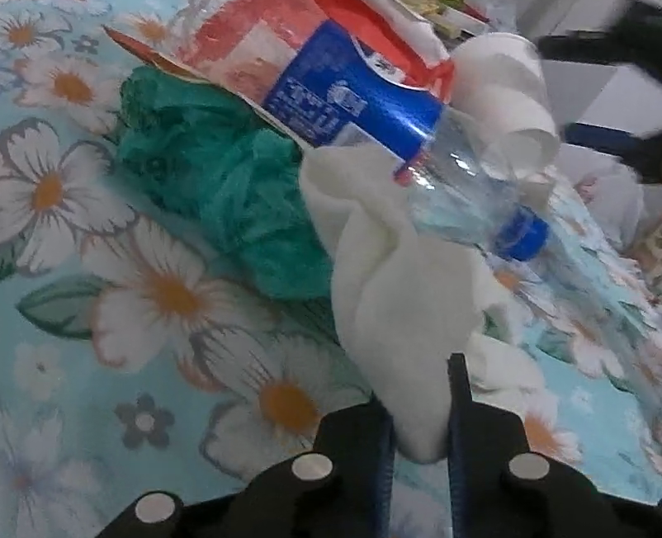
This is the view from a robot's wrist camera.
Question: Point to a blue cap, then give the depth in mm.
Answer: (522, 237), 276 millimetres

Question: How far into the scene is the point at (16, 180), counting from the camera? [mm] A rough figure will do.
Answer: 172

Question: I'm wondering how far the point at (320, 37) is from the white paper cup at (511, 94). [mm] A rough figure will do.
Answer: 118

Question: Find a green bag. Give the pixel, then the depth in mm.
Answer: (238, 193), 182 millimetres

